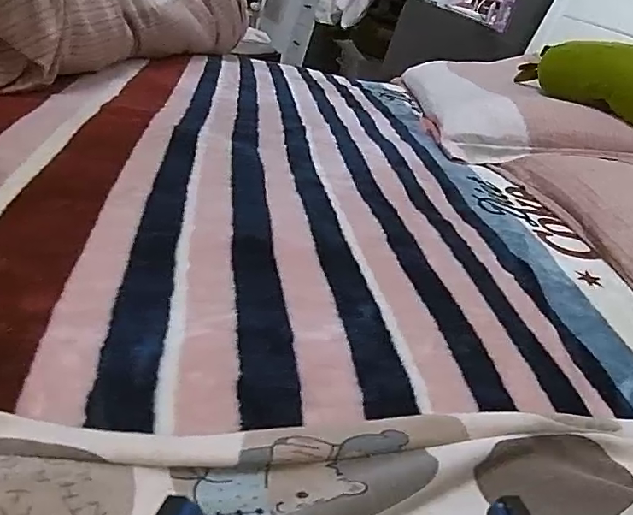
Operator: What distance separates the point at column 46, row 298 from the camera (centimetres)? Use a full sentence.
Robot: From where the picture was taken, the point at column 46, row 298 is about 26.7 centimetres away.
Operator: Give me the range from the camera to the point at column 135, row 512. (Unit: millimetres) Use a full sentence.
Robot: Seen from the camera, the point at column 135, row 512 lies at a depth of 154 millimetres.
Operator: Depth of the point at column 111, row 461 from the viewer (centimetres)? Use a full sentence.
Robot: The range from the camera to the point at column 111, row 461 is 17.0 centimetres.
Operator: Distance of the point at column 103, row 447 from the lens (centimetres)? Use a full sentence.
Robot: In this image, the depth of the point at column 103, row 447 is roughly 17.5 centimetres.
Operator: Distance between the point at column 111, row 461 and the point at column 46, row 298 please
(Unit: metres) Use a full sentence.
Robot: A straight line from the point at column 111, row 461 to the point at column 46, row 298 would be 0.134 metres long.
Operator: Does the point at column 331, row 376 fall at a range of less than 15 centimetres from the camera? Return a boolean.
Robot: false
